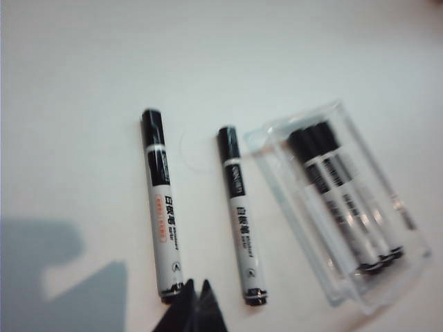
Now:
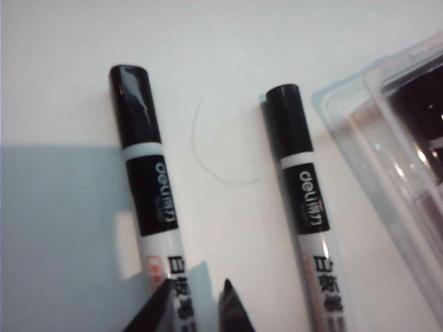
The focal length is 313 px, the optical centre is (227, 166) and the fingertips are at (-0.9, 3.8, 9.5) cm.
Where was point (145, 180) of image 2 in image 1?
[156, 161]
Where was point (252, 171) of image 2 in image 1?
[208, 167]
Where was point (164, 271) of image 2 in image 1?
[163, 202]
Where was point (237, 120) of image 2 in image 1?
[203, 142]
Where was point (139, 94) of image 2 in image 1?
[156, 123]
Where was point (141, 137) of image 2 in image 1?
[156, 141]
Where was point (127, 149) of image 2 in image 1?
[148, 146]
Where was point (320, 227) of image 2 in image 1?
[241, 193]
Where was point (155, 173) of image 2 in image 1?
[161, 158]
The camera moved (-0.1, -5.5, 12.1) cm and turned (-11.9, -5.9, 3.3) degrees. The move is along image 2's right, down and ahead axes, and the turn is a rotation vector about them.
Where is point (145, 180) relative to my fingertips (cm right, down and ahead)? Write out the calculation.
Same point in image 1: (156, 161)
Lens distortion: small
Without the rotation = (156, 161) rotated by (11.9, 5.9, -3.3) degrees = (186, 99)
Disparity in y = 99 - 180 = -81 px
Pixels from centre = 99 - 166 = -67 px
Depth = (focal length * move down - pixels from centre * move ahead) / disparity = (313 * (-5.5) - (-67) * 12.1) / (-81) = (-1721.5 - (-810.7)) / (-81) = -910.8 / (-81) = 11.2 cm
Right of the camera = (x - centre x) * depth / focal length = (145 - 227) * 11.2 / 313 = -2.9 cm
Down from the camera = (y - centre y) * depth / focal length = (180 - 166) * 11.2 / 313 = 0.5 cm
Offset = (right, down, depth) - fingertips = (-2.9, 0.5, 11.2) - (-0.9, 3.8, 9.5) = (-2.0, -3.3, 1.7) cm
Between the fingers? no
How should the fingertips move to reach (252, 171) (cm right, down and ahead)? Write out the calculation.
Same point in image 1: (208, 167)
Lens distortion: small
Without the rotation = (208, 167) rotated by (11.9, 5.9, -3.3) degrees = (238, 101)
Disparity in y = 101 - 171 = -70 px
Pixels from centre = 101 - 166 = -65 px
Depth = (focal length * move down - pixels from centre * move ahead) / disparity = (313 * (-5.5) - (-65) * 12.1) / (-70) = (-1721.5 - (-786.5)) / (-70) = -935 / (-70) = 13.4 cm
Right of the camera = (x - centre x) * depth / focal length = (252 - 227) * 13.4 / 313 = 1.1 cm
Down from the camera = (y - centre y) * depth / focal length = (171 - 166) * 13.4 / 313 = 0.2 cm
Offset = (right, down, depth) - fingertips = (1.1, 0.2, 13.4) - (-0.9, 3.8, 9.5) = (2.0, -3.6, 3.9) cm
Between the fingers? no
